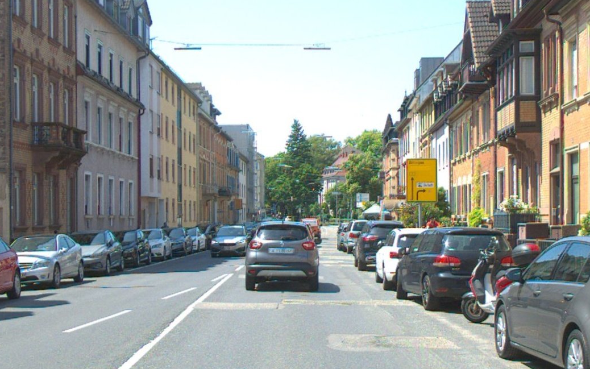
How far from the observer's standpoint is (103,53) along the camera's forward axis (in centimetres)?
4673

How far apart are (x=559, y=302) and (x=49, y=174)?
3065 centimetres

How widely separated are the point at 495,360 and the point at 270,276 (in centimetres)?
1031

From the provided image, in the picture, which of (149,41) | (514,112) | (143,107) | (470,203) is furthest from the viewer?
(149,41)

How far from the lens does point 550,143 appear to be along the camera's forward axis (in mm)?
30693

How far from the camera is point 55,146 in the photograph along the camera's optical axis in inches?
1388

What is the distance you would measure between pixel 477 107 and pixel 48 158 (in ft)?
70.4

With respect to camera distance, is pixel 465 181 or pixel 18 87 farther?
pixel 465 181

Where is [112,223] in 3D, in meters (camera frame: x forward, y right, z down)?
(48.27, -9.63, 1.98)

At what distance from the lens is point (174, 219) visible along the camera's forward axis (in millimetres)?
69073

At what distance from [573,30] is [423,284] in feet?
45.5

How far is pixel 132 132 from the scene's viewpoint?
53.7m

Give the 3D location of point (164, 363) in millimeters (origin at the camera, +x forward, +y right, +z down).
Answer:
(10496, -1501, 1965)

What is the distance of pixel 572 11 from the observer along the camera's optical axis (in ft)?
91.1

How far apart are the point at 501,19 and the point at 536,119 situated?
8298mm

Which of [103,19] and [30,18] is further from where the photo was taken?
[103,19]

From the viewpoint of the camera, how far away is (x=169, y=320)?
15796mm

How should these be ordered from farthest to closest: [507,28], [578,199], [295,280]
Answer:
[507,28] → [578,199] → [295,280]

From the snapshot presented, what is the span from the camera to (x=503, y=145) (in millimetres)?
35457

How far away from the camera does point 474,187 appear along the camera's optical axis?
1779 inches

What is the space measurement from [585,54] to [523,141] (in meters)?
6.27

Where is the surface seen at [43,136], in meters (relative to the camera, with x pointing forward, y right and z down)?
(36.72, -10.05, -1.82)

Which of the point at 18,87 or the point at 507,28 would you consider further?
the point at 507,28
